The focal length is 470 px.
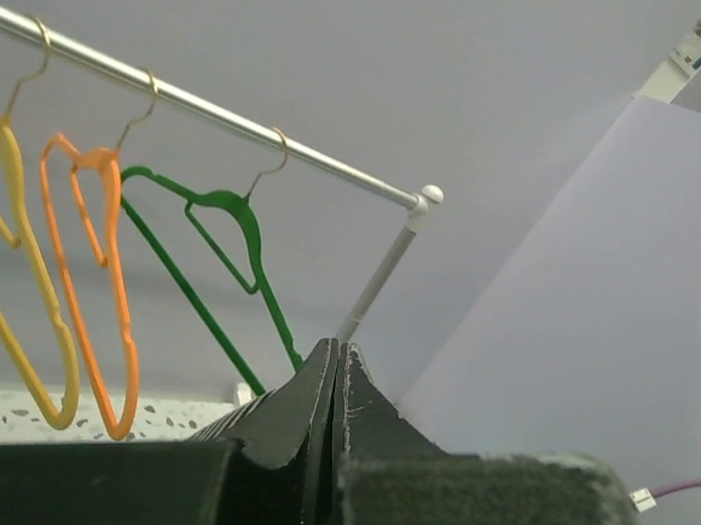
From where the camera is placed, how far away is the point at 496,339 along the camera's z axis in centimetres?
107.2

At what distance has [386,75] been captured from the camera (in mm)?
703

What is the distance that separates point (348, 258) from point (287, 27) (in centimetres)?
41.0

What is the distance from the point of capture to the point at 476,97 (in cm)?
79.2

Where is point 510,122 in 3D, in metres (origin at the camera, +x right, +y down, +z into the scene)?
(0.294, -0.257, 0.856)

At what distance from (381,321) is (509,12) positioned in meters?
0.630

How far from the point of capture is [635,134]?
0.933 meters

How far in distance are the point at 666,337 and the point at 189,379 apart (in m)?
0.869

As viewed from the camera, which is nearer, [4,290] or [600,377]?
[4,290]

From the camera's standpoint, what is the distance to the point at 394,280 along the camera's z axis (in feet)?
3.189

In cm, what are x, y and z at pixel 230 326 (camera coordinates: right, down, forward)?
(-21.7, 11.6, 85.7)

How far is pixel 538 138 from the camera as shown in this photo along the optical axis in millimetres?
907

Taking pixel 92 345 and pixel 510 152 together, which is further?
pixel 510 152

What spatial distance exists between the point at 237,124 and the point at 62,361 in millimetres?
555

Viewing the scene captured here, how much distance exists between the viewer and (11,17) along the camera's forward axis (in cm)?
33.1

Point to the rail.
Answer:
[213,106]

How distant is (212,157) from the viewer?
66.5 cm

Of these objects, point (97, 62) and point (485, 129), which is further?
point (485, 129)
